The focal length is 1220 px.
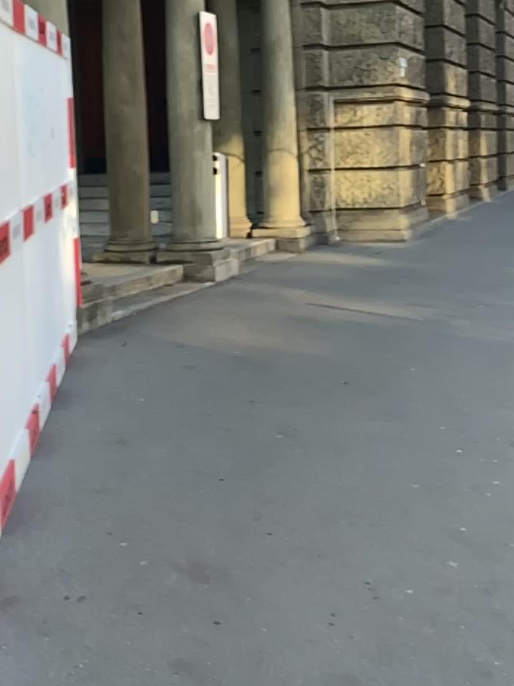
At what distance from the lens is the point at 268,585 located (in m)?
4.08

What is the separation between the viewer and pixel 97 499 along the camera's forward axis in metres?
4.91

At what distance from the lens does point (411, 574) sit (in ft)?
13.7

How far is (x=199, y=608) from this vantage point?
391cm

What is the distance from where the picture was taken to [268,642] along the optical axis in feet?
12.0
